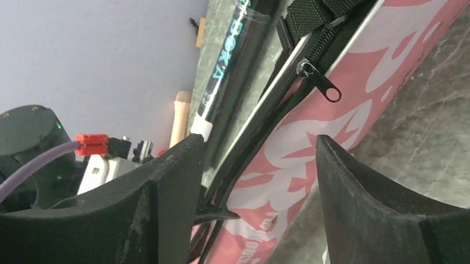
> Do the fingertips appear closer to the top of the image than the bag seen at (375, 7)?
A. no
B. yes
A
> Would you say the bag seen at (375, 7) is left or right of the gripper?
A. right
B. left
A
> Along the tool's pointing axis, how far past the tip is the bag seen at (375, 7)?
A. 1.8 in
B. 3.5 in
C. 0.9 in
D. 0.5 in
A
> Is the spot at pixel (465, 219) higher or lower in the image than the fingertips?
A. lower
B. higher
A
